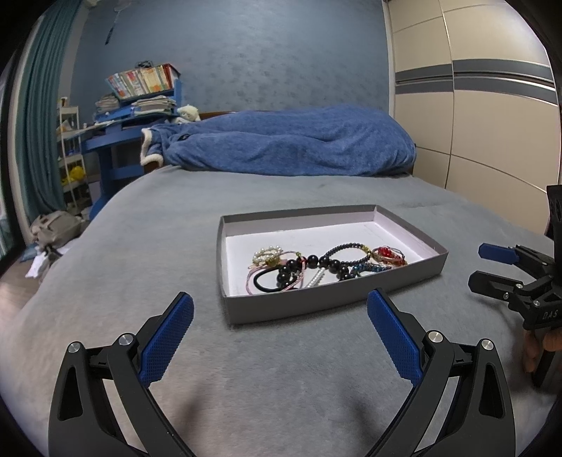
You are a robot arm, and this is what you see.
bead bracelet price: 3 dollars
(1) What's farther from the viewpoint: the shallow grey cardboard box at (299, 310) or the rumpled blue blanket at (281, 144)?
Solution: the rumpled blue blanket
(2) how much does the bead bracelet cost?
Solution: 3 dollars
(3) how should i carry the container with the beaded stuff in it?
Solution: keep it level so nothing spills
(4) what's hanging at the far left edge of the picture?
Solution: it's a long teal curtain.
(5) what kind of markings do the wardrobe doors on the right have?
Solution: they're cream panels with darker grey horizontal bands across them.
